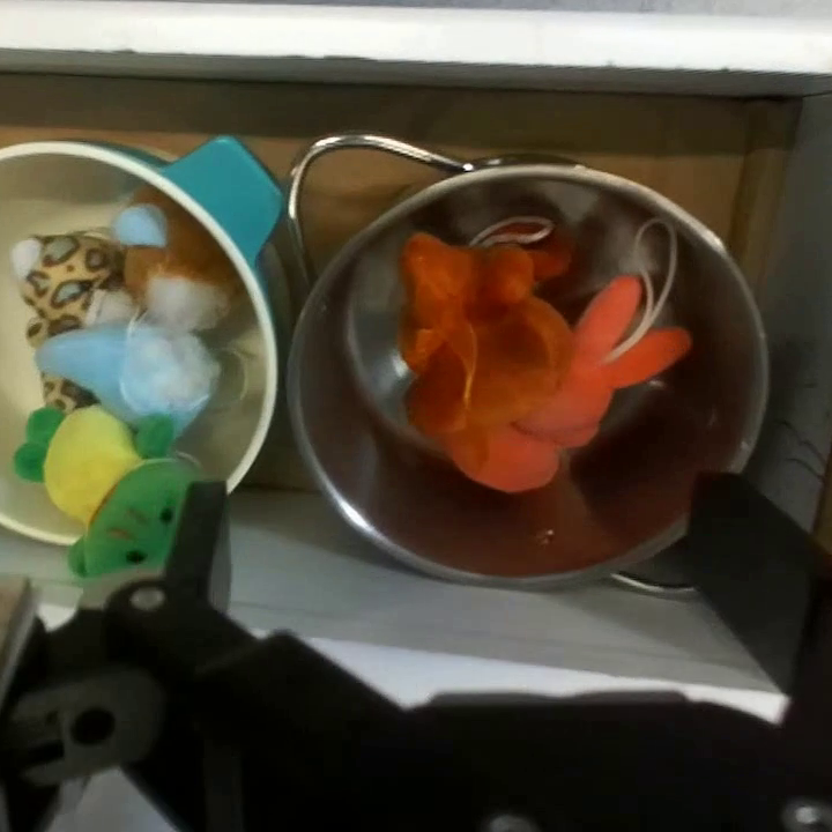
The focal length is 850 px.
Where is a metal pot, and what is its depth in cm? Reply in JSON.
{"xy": [547, 539], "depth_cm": 26.5}
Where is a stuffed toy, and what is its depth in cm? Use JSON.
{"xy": [69, 264], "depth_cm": 27.3}
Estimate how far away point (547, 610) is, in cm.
25.1
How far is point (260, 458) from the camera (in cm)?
31.8
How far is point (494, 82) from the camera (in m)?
0.24
